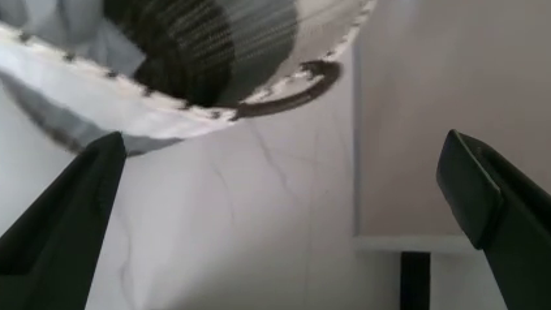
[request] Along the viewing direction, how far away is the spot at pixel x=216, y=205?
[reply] ~35.3 inches
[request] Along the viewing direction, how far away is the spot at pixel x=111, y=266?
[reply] ~29.2 inches
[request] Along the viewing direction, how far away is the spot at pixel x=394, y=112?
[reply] ~45.4 inches
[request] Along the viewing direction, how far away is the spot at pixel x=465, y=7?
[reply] ~42.6 inches
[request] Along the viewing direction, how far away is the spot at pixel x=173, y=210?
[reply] ~32.8 inches
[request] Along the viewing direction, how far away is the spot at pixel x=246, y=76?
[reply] ~28.6 inches
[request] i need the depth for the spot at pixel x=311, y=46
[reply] ~24.7 inches
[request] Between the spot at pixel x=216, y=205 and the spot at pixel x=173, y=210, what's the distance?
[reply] ~3.9 inches
